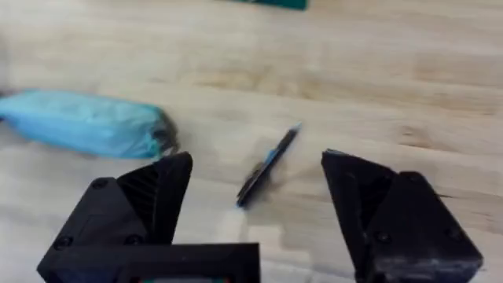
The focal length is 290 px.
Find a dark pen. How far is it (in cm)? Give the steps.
Location: (267, 165)
Opposite edges: (239, 206), (292, 127)
Size in pixels = √((292 − 239)² + (206 − 127)²) = 95 px
Physical size ≈ 12.9 cm
Distance = focal length × physical size ÷ size in pixels = 290 × 12.9 ÷ 95 = 39.4 cm
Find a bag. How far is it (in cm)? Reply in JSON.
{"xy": [86, 124], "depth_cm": 34.1}
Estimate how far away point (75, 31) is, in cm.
46.5
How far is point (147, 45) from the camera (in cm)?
44.5
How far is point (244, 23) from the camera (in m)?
0.432
